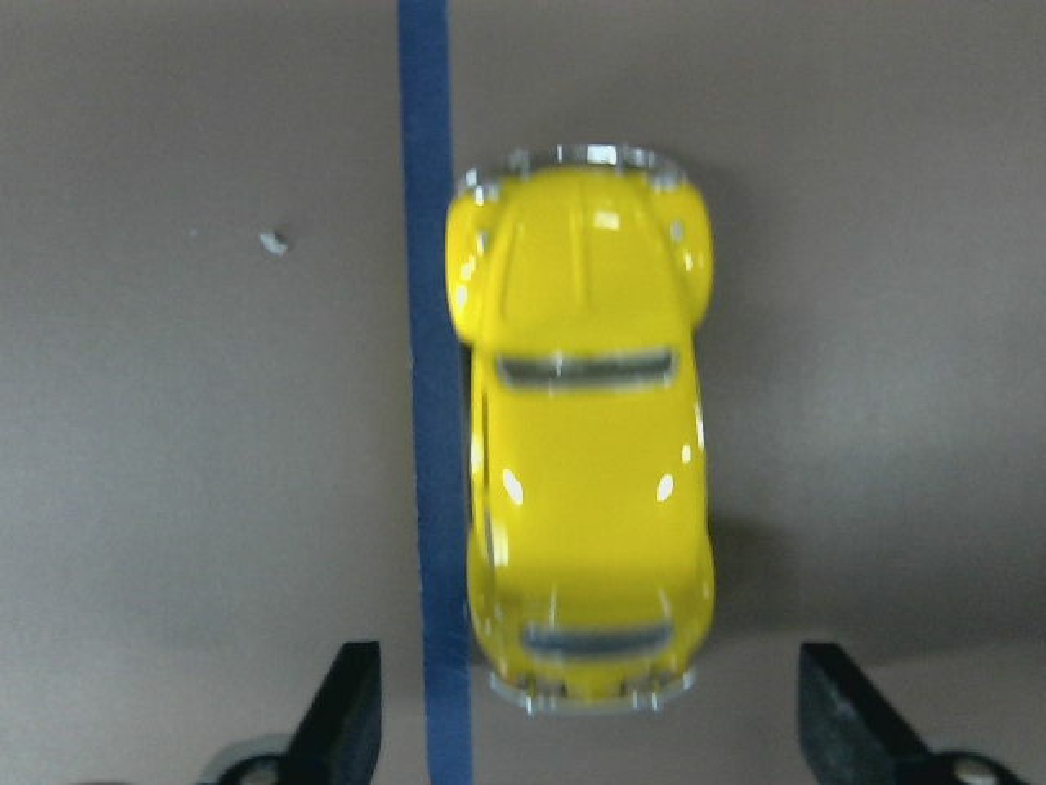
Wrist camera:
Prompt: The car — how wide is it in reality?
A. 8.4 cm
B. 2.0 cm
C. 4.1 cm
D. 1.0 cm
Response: C. 4.1 cm

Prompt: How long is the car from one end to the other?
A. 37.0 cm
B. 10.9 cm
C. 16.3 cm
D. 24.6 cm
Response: B. 10.9 cm

